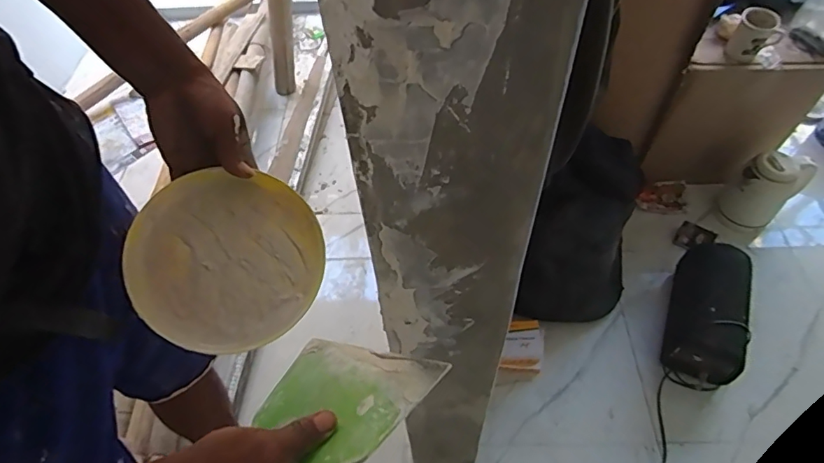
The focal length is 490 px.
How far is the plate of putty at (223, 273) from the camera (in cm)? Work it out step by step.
Endpoints: (121, 257), (326, 257)
True size ≈ 19.9 cm
Size in pixels = 326 - 121 = 205 px
Distance = focal length × true size / size in pixels = 490 × 19.9 / 205 = 47.6 cm
